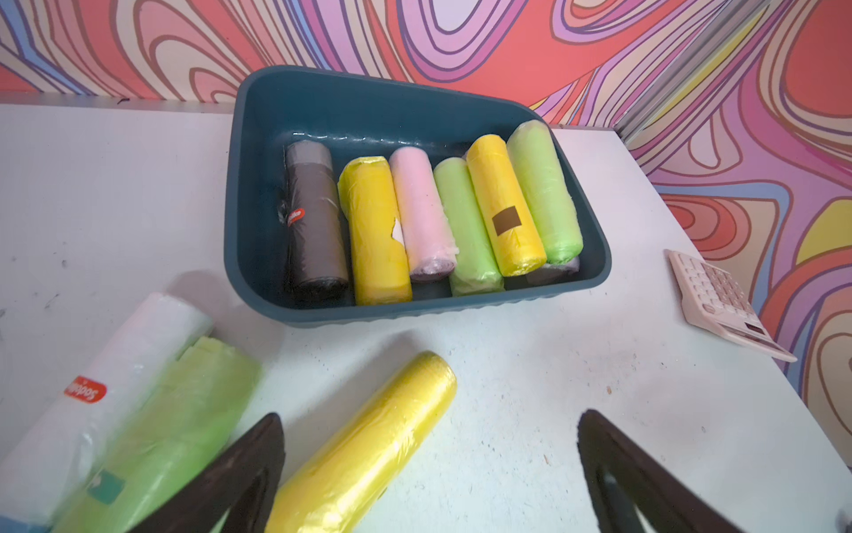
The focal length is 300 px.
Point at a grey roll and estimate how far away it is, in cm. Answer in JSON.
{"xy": [316, 221], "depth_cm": 26.3}
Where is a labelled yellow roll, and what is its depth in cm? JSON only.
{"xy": [504, 207], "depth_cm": 27.9}
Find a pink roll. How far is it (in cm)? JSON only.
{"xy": [421, 207], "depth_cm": 29.0}
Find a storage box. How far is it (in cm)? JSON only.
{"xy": [414, 311], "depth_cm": 21.8}
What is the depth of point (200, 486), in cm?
6.7
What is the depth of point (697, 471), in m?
0.311
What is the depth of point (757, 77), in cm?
45.3
